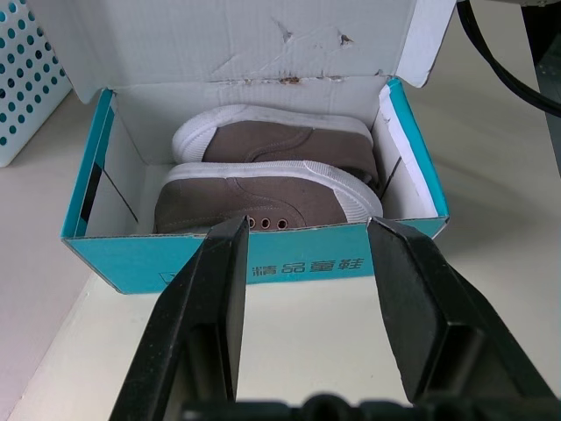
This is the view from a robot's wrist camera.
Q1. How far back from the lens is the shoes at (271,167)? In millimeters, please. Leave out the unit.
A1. 232

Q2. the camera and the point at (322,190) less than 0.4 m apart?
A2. yes

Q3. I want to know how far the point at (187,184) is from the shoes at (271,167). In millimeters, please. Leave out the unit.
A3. 60

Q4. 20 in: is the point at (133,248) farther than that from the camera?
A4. no

